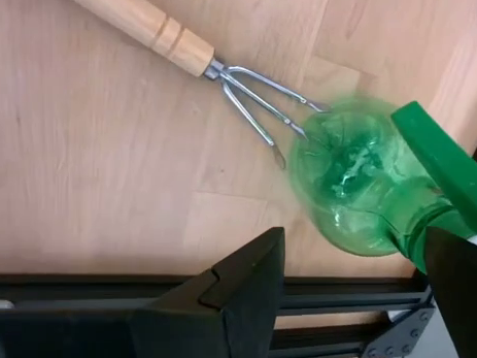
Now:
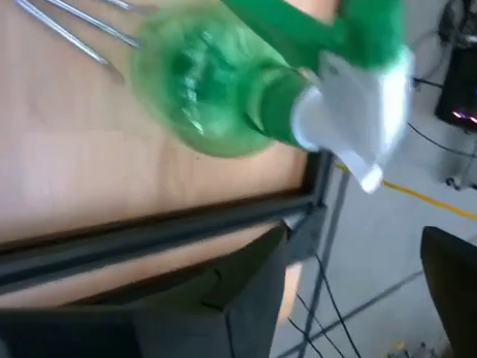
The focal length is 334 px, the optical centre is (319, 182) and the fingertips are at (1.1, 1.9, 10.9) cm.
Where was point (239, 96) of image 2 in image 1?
[387, 207]
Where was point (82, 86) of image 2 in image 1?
[250, 160]
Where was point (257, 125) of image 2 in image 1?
[397, 241]
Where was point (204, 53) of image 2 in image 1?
[364, 156]
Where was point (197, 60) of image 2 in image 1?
[356, 162]
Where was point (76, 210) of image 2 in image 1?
[212, 260]
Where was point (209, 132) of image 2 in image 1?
[344, 225]
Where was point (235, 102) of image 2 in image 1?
[384, 212]
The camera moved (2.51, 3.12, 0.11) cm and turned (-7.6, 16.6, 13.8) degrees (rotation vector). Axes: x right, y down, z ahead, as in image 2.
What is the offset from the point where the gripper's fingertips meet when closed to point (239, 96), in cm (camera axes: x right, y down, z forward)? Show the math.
Same point in image 1: (387, 207)
Lens distortion: small
Without the rotation = (387, 207) rotated by (7.6, -16.6, -13.8) degrees = (289, 158)
Parallax in y = 158 - 96 = 62 px
Pixels from centre = 158 - 182 = -24 px
Depth = (focal length · move down - pixels from centre · move ahead) / parallax = (334 · 3.12 - (-24) · 0.11) / 62 = (1042.08 - (-2.64)) / 62 = 1044.72 / 62 = 16.9 cm
Right of the camera = (x - centre x) · depth / focal length = (239 - 319) · 16.9 / 334 = -4.0 cm
Down from the camera = (y - centre y) · depth / focal length = (96 - 182) · 16.9 / 334 = -4.4 cm
Offset = (right, down, depth) - fingertips = (-4.0, -4.4, 16.9) - (1.1, 1.9, 10.9) = (-5.1, -6.3, 6.0) cm
Between the fingers? no
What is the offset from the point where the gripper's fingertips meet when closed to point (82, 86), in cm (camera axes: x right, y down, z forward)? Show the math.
Same point in image 1: (250, 160)
Lens distortion: small
Without the rotation = (250, 160) rotated by (7.6, -16.6, -13.8) degrees = (129, 142)
Parallax in y = 142 - 86 = 56 px
Pixels from centre = 142 - 182 = -40 px
Depth = (focal length · move down - pixels from centre · move ahead) / parallax = (334 · 3.12 - (-40) · 0.11) / 56 = (1042.08 - (-4.4)) / 56 = 1046.48 / 56 = 18.7 cm
Right of the camera ≈ -13.5 cm
Down from the camera ≈ -5.4 cm
Offset = (right, down, depth) - fingertips = (-13.5, -5.4, 18.7) - (1.1, 1.9, 10.9) = (-14.6, -7.3, 7.8) cm
Between the fingers? no
